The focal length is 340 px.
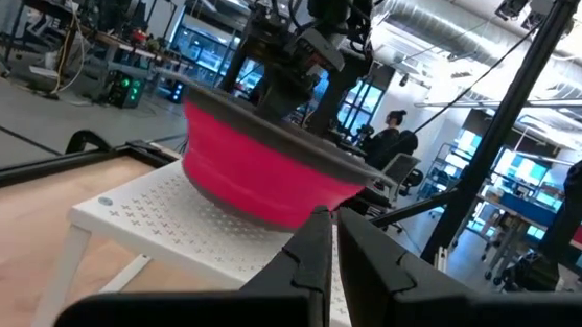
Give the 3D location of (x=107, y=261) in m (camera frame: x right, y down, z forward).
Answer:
(-0.215, 0.115, 0.400)

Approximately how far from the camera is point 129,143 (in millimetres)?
766

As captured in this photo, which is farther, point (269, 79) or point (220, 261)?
point (269, 79)

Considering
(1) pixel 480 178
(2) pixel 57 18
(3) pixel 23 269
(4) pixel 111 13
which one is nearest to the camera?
(3) pixel 23 269

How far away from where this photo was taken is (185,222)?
273mm

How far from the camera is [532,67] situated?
2.069ft

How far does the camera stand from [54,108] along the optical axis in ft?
11.639

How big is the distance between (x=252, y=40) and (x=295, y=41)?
0.074 meters

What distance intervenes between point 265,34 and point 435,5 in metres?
4.502

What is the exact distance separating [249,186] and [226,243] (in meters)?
0.052

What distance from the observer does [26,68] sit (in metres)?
3.848

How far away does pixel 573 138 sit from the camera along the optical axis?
14.530 ft

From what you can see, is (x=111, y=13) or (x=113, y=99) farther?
(x=113, y=99)

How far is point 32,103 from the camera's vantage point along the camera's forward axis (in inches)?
134.28

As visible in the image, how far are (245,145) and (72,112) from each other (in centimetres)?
413.8

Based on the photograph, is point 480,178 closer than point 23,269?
No

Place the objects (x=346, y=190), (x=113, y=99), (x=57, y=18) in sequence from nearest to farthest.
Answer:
(x=346, y=190) → (x=57, y=18) → (x=113, y=99)

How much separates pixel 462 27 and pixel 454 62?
1.865 ft

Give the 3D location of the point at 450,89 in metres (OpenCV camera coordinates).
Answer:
(2.248, -1.043, 4.665)

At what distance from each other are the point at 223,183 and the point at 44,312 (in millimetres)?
152

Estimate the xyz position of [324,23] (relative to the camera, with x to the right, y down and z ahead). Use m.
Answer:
(0.042, -0.176, 0.421)

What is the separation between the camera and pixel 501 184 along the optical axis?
14.980 feet

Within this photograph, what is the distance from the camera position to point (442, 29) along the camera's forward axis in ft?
13.793
